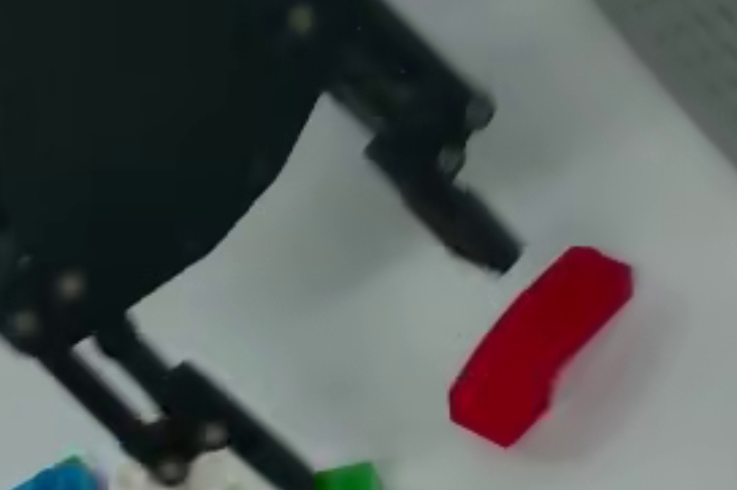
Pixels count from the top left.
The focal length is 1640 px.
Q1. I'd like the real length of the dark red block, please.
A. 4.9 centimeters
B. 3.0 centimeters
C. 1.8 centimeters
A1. A

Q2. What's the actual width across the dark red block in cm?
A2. 1.8 centimeters

